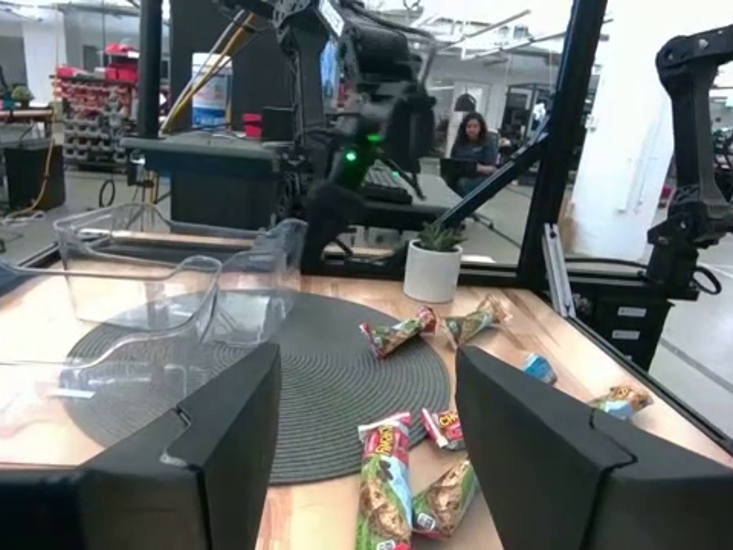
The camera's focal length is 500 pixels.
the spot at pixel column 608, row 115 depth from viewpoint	369.9 cm
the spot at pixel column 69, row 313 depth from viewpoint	48.4 cm
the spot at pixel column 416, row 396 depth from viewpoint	40.2 cm
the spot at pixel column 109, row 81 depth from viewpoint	368.3 cm
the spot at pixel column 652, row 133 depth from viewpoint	344.6 cm
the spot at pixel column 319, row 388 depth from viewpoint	39.8 cm
